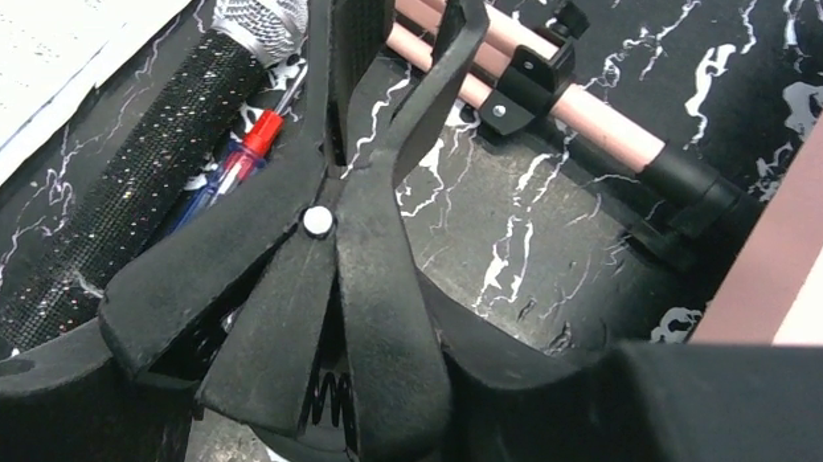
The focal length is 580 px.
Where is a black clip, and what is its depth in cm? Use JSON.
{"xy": [531, 85], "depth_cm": 28.6}
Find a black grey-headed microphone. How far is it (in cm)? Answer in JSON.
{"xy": [254, 35], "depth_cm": 31.0}
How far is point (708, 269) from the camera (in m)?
0.29
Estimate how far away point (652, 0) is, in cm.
33.7
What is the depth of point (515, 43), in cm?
28.2
